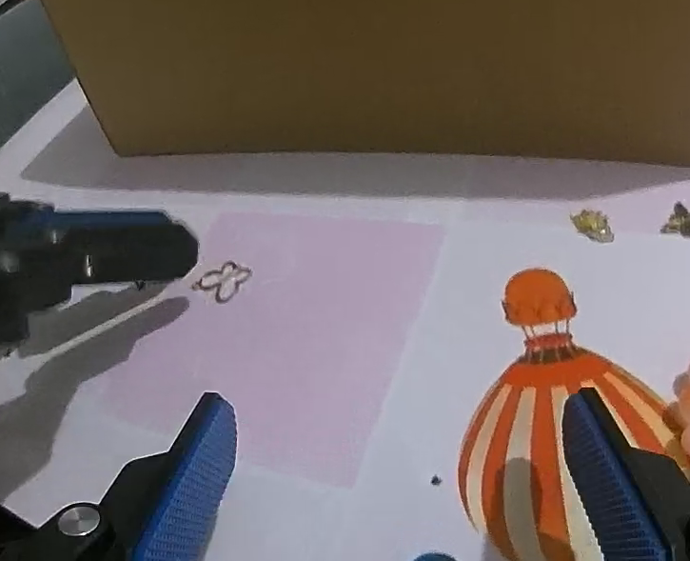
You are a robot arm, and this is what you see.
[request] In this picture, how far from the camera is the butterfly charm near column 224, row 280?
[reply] Approx. 206 mm
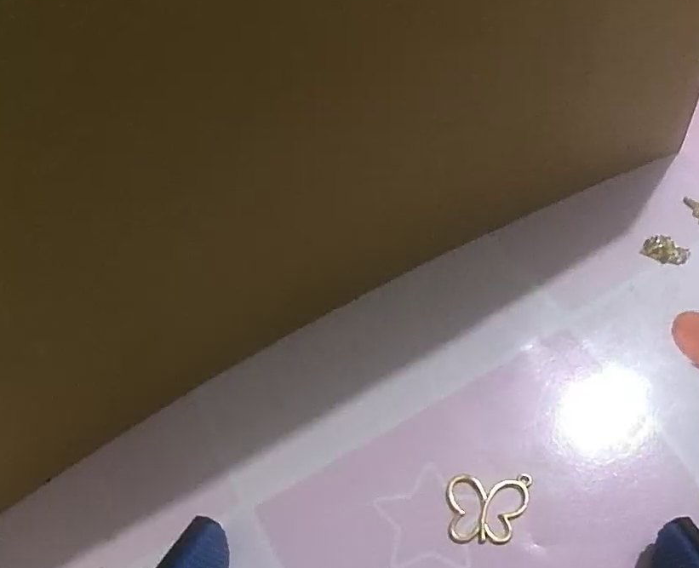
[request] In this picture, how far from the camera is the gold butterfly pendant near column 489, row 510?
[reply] Approx. 107 mm
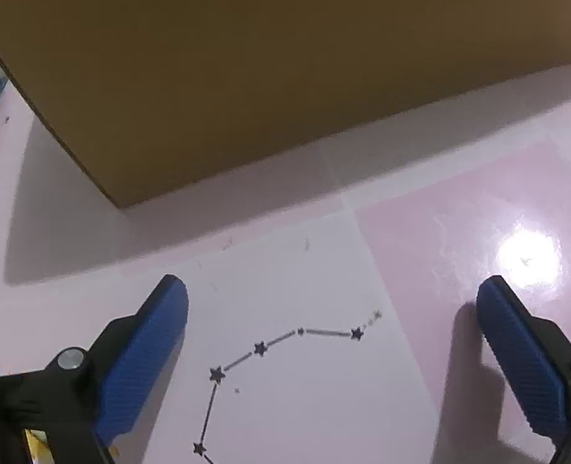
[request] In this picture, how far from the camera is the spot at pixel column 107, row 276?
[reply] Approx. 147 mm
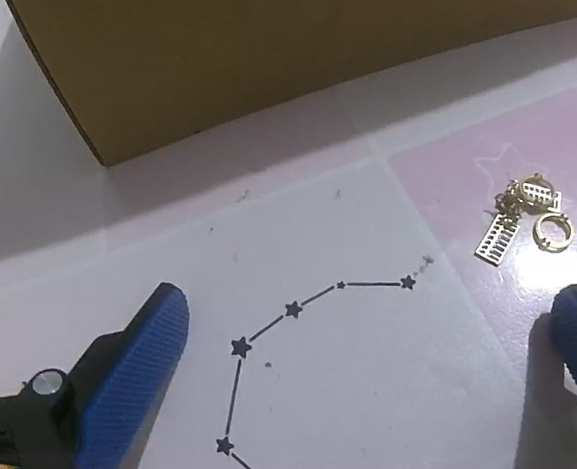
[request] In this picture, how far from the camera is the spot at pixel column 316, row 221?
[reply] Approx. 139 mm
